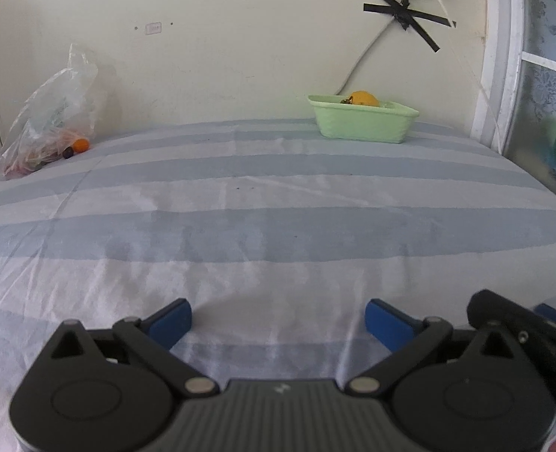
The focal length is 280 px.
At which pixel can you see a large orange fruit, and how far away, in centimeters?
(364, 98), 44.2 centimeters

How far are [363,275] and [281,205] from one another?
0.10 meters

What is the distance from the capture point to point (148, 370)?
0.06m

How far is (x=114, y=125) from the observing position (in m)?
0.51

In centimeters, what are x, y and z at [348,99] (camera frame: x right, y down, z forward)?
(12.6, -23.0, 45.7)

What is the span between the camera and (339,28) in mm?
442

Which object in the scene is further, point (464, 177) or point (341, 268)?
point (464, 177)

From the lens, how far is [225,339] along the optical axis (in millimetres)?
138

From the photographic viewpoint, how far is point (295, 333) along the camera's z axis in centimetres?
14.1

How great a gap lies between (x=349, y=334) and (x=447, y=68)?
0.65 metres

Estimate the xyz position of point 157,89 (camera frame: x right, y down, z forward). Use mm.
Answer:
(-249, -282, 485)

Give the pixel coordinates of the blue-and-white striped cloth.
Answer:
[260,219]

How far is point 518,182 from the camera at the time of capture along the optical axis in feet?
0.98

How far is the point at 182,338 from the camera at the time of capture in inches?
5.40

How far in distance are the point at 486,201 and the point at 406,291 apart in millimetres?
188

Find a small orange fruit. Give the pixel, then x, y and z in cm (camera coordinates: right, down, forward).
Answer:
(80,144), at (-38.2, -16.2, 42.3)

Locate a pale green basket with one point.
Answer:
(362, 124)

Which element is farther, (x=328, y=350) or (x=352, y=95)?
(x=352, y=95)

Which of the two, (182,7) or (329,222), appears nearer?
(329,222)

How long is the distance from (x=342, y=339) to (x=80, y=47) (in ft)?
2.24

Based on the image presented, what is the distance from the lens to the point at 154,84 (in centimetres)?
47.8
